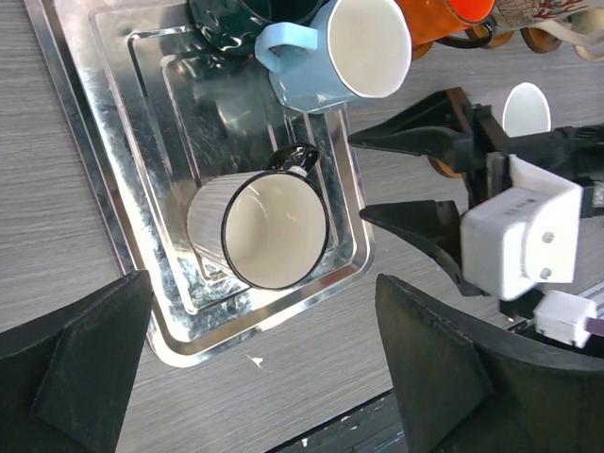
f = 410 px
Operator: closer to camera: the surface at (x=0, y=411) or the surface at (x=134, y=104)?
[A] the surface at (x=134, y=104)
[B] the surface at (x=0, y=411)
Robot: [B]
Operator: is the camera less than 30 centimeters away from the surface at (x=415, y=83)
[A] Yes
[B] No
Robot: [B]
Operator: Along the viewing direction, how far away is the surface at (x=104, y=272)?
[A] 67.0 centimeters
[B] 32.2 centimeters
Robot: [B]
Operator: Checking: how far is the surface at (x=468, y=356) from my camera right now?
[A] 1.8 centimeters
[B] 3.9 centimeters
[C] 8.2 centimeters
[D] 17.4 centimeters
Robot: [C]
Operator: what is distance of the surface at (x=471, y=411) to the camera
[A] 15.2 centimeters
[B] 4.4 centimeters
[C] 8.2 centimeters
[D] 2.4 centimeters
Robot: [C]
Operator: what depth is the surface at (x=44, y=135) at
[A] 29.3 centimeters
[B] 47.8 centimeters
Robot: [A]
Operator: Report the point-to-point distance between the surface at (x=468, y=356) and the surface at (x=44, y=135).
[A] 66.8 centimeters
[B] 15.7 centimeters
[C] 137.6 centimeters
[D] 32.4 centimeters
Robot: [D]
